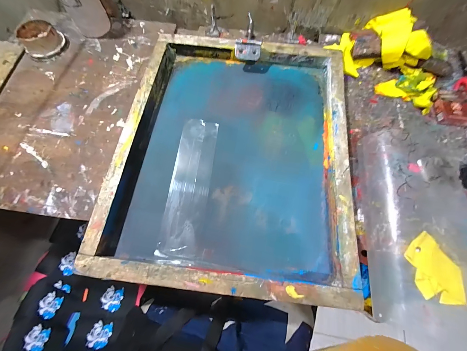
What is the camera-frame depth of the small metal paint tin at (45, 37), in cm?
55.4
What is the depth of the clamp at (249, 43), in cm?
52.4
